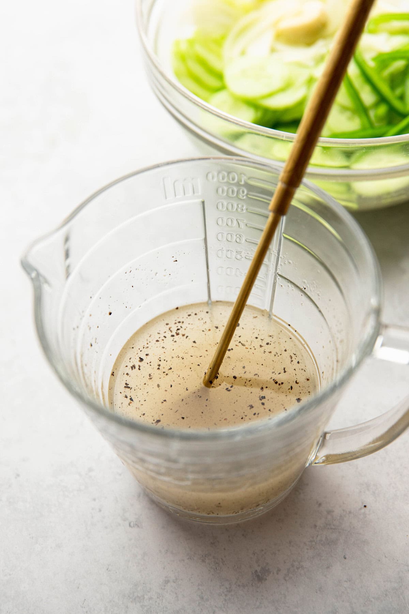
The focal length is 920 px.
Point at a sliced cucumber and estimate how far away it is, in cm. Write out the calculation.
Location: (256, 76)
Opposite edges: (224, 78), (288, 73)
Size in the image = sqrt((288 - 224)**2 + (78 - 73)**2) = 64 px
Physical size ~ 3.7 cm
Depth = focal length * physical size / size in the image = 920 * 3.7 / 64 = 53.2 cm
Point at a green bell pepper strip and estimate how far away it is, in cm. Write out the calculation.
Location: (357, 102)
Opposite edges: (345, 74), (369, 127)
Size in the image = sqrt((369 - 345)**2 + (127 - 74)**2) = 58 px
Physical size ~ 3.3 cm
Depth = focal length * physical size / size in the image = 920 * 3.3 / 58 = 52.3 cm
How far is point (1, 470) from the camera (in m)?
0.503
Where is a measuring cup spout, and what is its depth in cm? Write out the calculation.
Location: (45, 259)
Opposite edges: (34, 285), (59, 229)
Size in the image = sqrt((59 - 34)**2 + (285 - 229)**2) = 61 px
Physical size ~ 2.8 cm
Depth = focal length * physical size / size in the image = 920 * 2.8 / 61 = 42.2 cm
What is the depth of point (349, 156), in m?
0.486
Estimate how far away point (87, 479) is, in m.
0.498
